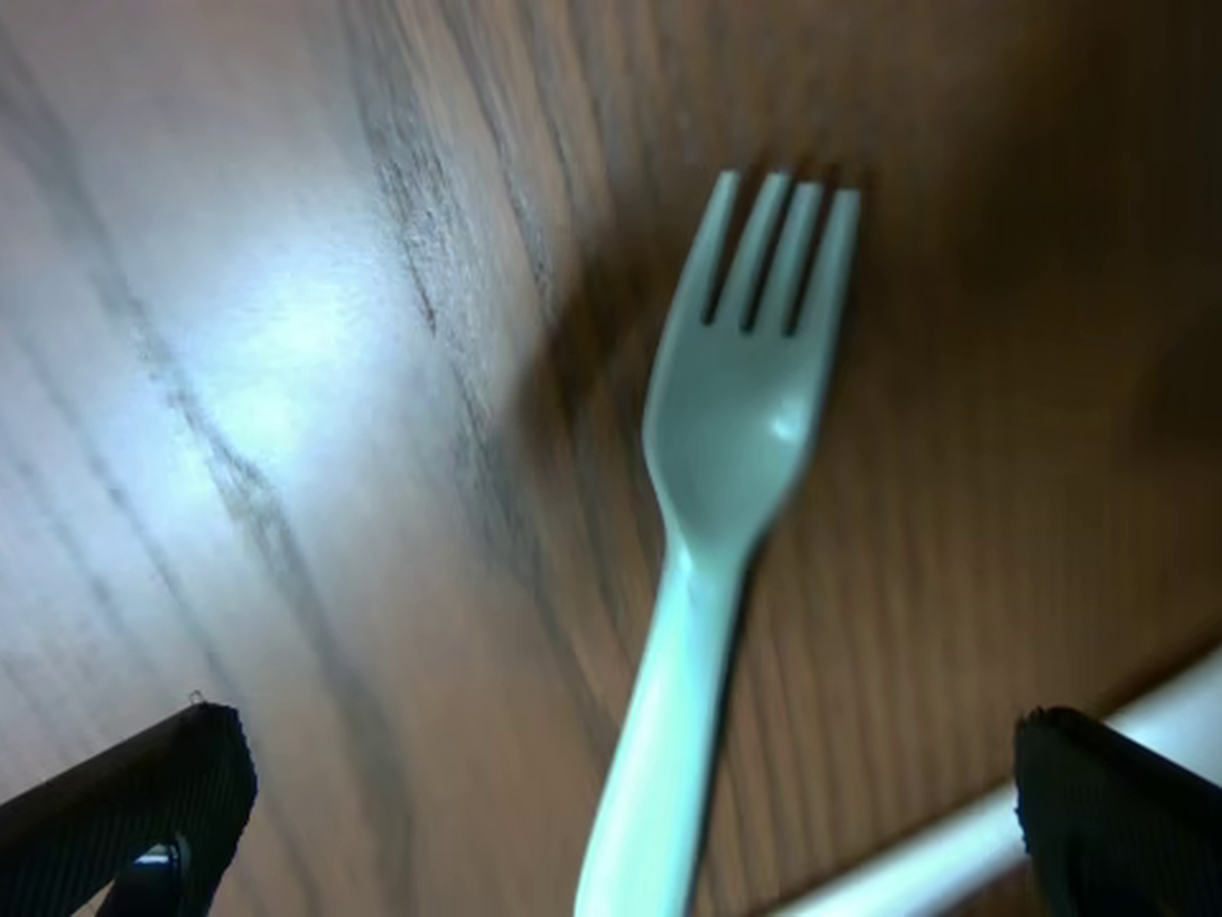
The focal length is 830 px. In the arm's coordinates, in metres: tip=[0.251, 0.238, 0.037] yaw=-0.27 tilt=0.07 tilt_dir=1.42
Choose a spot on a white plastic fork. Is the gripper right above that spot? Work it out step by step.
White plastic fork: at (744, 360)
Going straight down, the gripper lands at: (619, 545)
Offset right in the picture ≈ 0.019 m
Offset up in the picture ≈ 0.034 m
Picture right, in the arm's axes = (cos(yaw), sin(yaw)) = (cos(-0.27), sin(-0.27)) = (0.964, -0.267)
Picture up, in the arm's axes = (-sin(yaw), cos(yaw)) = (0.267, 0.964)
Move = offset right × picture right + offset up × picture up = 0.019 × (0.964, -0.267) + 0.034 × (0.267, 0.964) = (0.027, 0.028) m
New position = tip + move = (0.251, 0.238) + (0.027, 0.028) = (0.278, 0.266) m
Distance to move = √(0.027² + 0.028²) = 0.039 m
Lined up (within 0.02 m)? 0.039 ≥ 0.02, so no
